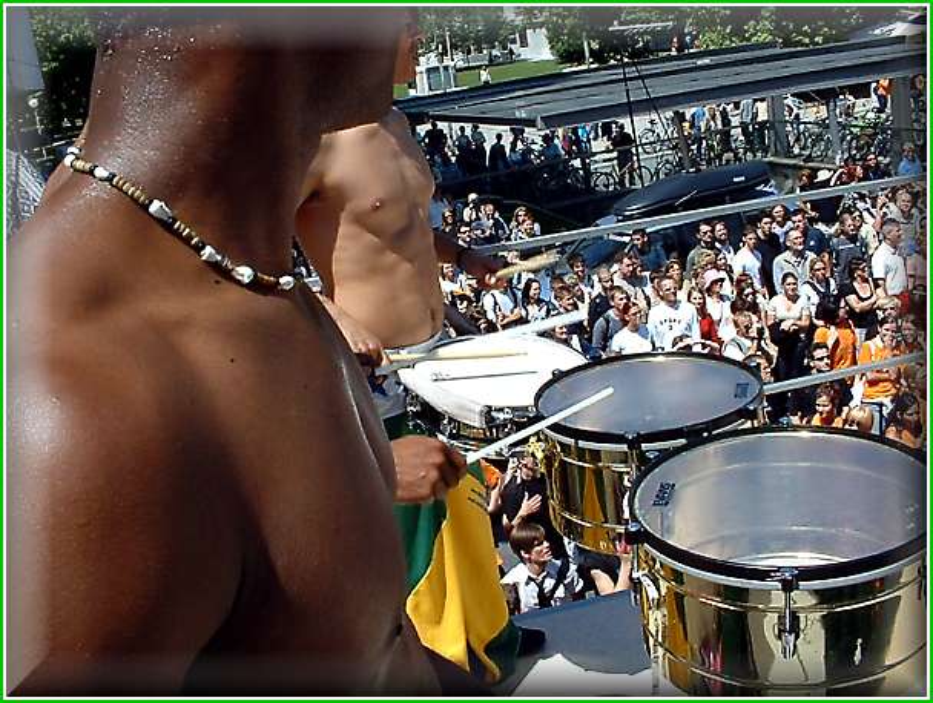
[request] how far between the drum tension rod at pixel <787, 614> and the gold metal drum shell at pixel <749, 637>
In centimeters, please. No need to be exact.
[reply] 6
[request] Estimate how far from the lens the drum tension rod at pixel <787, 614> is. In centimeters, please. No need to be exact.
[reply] 202
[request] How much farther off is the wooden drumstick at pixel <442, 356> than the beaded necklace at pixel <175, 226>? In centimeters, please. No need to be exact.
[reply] 155
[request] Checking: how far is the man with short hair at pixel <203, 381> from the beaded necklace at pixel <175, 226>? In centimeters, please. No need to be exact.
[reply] 13
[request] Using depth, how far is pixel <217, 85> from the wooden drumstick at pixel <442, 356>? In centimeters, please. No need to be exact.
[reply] 158
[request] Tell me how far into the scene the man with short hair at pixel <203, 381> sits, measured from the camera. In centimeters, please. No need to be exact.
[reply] 137
